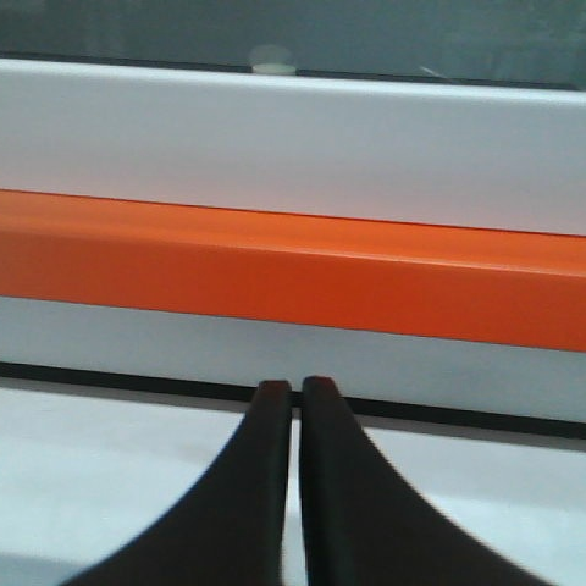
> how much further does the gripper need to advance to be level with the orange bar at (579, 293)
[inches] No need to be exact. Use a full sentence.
Depth-wise, along the approach, the orange bar at (579, 293) lies in front of the fingers by 2 in.
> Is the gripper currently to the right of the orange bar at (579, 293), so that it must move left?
nope
